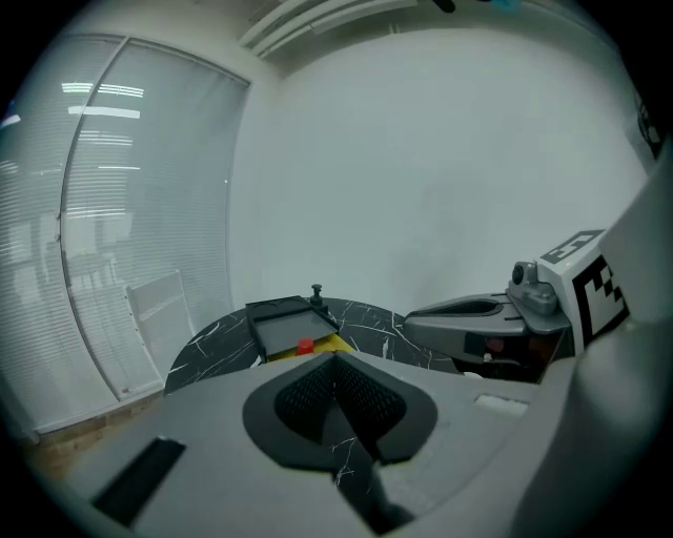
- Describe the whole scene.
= A grey gripper with black textured pads fills the foreground, over a dark table with white marbling. On the table are a dark tray-like object and something yellow and red, and a second grey gripper with a black-and-white marker reaches in from the right. Behind are a plain white wall and, on the left, glass panels with blinds.
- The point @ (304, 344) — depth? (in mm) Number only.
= 282
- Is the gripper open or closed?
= It looks open.
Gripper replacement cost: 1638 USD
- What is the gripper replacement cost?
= The gripper replacement cost is 1638 USD.
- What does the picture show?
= A wide-angle view from a gripper shows a black marbled table with a dark tray-like object on it, another gripper to the right, and a white wall behind.
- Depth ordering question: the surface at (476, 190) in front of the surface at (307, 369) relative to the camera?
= No
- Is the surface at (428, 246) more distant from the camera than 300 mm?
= Yes
